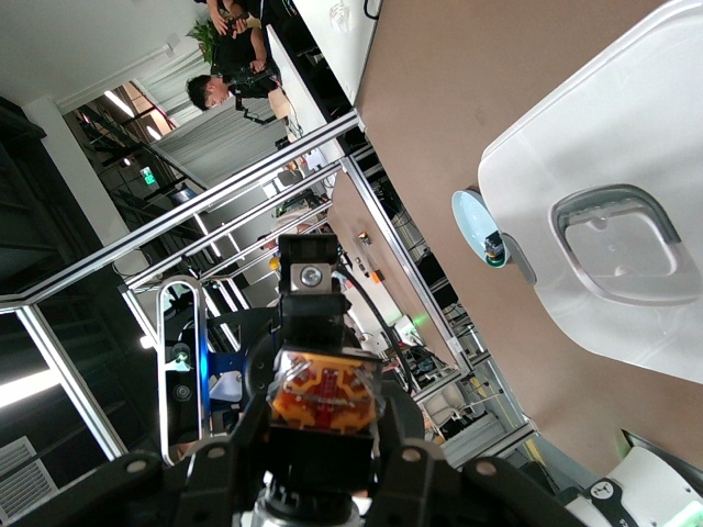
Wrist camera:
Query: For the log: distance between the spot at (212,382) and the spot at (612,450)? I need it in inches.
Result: 37.9
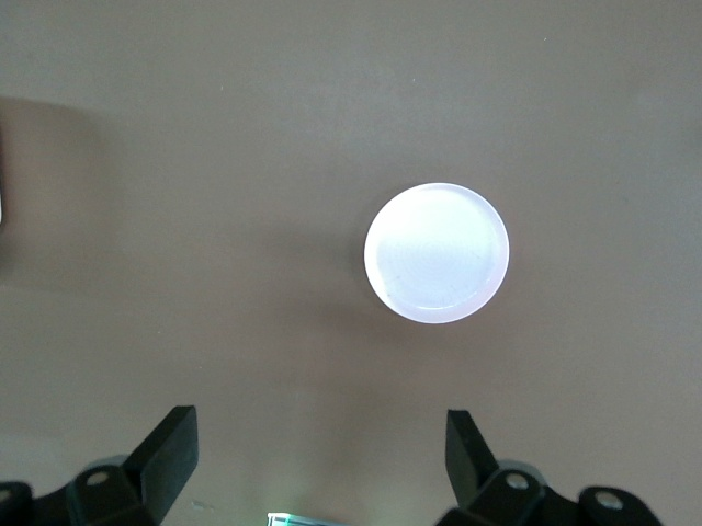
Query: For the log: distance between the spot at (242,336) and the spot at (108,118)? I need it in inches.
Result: 13.5
